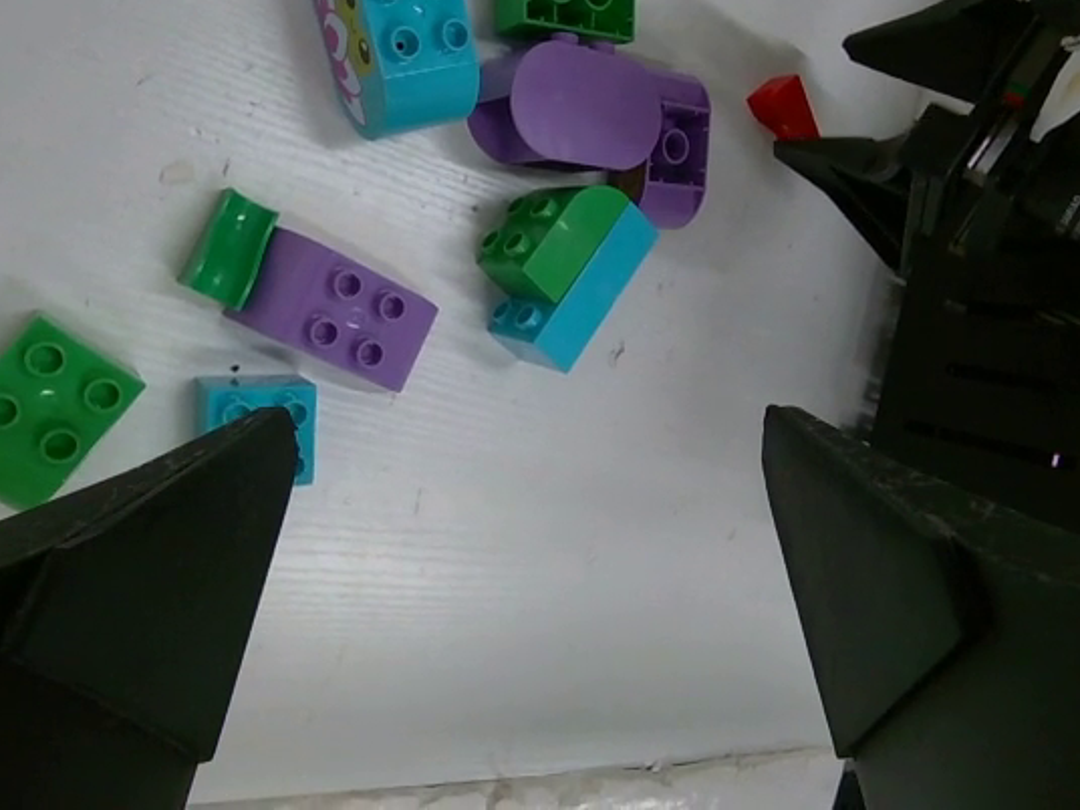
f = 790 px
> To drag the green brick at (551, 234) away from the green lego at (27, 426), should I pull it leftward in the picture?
no
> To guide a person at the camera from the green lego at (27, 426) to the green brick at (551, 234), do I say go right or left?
right
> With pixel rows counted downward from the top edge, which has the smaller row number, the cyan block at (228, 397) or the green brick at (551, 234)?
the green brick
